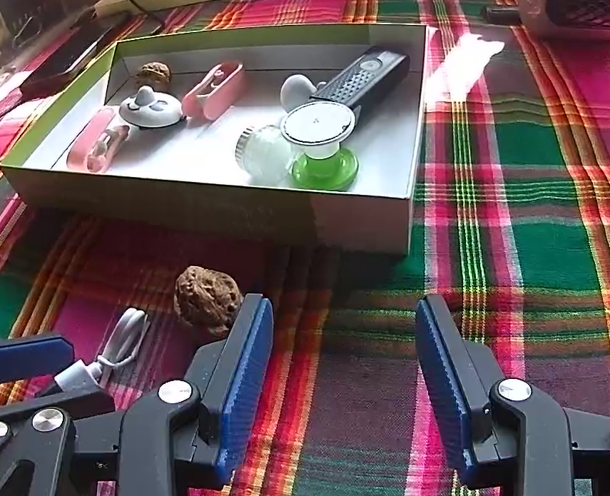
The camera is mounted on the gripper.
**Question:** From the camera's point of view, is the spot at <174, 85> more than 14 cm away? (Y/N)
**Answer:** Y

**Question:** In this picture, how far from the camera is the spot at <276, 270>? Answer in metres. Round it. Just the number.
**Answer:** 0.19

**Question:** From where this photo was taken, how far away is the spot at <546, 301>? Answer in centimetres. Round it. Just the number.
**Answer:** 15

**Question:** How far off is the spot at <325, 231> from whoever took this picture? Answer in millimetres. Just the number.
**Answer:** 179

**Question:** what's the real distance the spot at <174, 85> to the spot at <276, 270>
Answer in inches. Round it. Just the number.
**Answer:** 7

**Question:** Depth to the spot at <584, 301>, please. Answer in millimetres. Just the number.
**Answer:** 151

